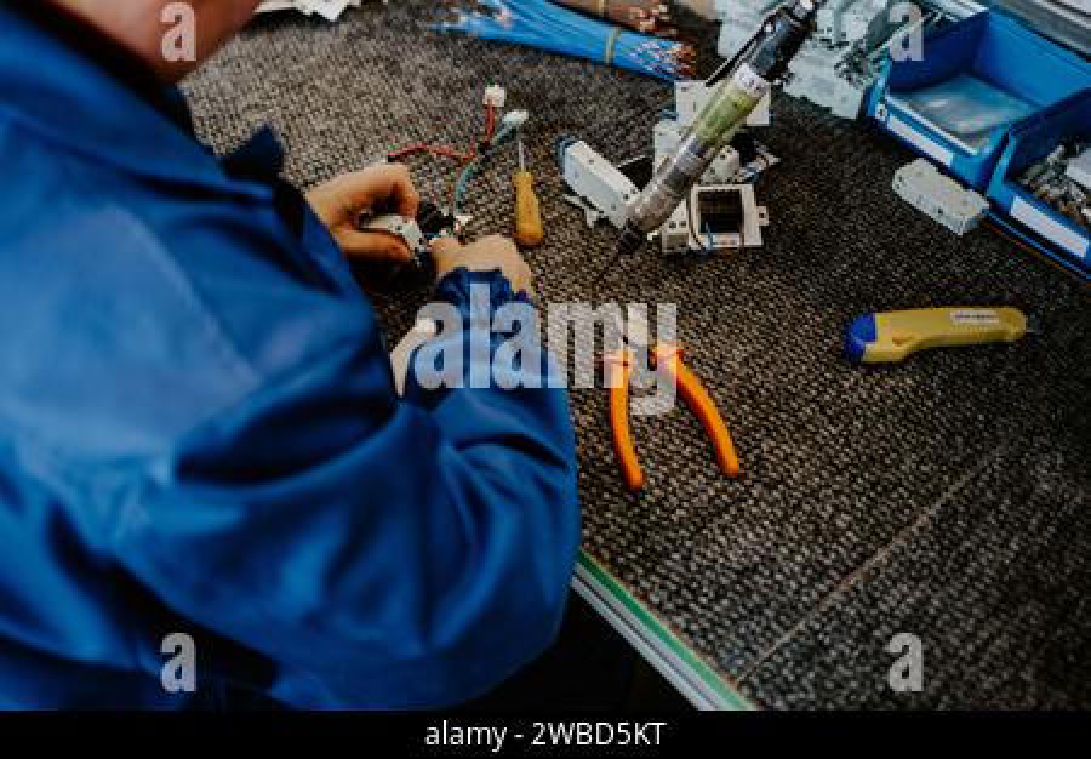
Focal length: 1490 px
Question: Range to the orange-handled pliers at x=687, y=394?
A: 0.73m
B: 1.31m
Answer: B

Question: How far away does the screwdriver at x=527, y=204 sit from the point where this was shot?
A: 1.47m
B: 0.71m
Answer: A

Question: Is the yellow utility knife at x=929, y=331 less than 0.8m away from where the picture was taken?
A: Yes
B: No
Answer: B

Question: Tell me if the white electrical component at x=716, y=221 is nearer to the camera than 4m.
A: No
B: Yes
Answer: B

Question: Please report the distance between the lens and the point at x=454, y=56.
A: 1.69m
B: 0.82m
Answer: A

